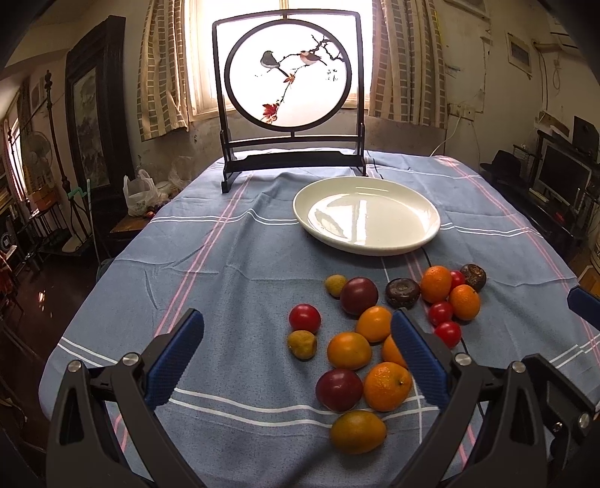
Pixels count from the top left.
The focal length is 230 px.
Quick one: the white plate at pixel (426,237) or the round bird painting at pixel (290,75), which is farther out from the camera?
The round bird painting
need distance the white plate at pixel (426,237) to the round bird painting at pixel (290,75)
Approximately 45.4 cm
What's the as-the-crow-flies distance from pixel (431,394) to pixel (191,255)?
Approximately 35.0 cm
